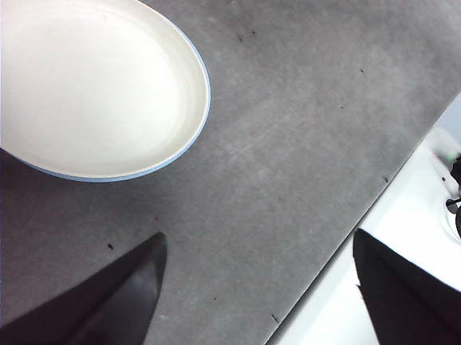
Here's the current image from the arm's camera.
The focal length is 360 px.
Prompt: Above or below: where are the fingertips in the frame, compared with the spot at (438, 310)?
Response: above

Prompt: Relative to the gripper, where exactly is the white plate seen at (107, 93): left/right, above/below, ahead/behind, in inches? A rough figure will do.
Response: 6 in left, then 0 in up, then 9 in forward

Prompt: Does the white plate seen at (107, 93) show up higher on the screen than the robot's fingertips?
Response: yes

